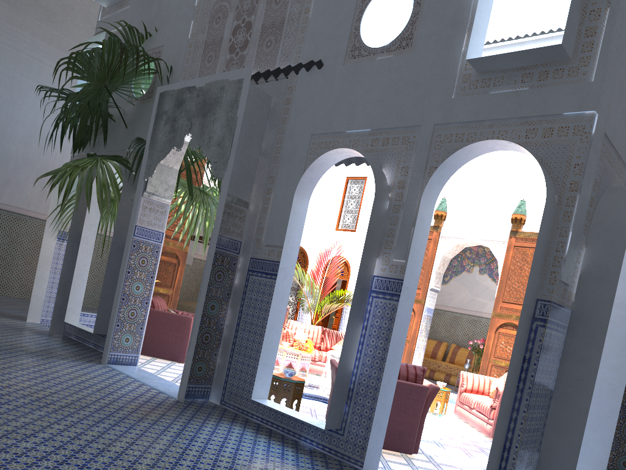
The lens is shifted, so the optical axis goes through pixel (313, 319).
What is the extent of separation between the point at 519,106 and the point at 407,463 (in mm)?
2389

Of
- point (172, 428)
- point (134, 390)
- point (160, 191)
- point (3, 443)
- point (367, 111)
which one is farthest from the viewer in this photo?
point (160, 191)

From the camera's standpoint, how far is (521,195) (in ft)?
24.2

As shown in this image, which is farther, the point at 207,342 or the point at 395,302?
the point at 207,342

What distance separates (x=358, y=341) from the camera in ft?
10.4

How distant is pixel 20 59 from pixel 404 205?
25.5ft

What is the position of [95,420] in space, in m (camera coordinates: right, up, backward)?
(-1.18, -0.55, -2.90)

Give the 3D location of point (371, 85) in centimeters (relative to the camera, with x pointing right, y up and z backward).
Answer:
(37, 146, -334)

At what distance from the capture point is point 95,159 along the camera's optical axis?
5228 mm

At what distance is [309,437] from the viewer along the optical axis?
3337 mm

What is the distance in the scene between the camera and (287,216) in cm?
370

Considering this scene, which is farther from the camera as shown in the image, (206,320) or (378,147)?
(206,320)

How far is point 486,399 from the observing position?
20.0 ft

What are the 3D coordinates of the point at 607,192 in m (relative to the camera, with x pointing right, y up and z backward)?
(1.52, 0.65, -2.76)

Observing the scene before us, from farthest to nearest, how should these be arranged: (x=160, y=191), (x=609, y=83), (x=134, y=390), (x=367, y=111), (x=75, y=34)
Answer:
1. (x=75, y=34)
2. (x=160, y=191)
3. (x=134, y=390)
4. (x=367, y=111)
5. (x=609, y=83)

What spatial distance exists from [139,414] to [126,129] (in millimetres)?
3390

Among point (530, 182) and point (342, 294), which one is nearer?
point (530, 182)

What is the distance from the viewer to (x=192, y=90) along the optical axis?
417 centimetres

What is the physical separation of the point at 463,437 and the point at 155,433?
330cm

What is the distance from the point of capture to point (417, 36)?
317 centimetres

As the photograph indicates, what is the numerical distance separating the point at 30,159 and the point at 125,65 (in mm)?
4756

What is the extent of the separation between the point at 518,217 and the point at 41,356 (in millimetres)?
6007

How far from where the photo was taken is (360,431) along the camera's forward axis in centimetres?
309
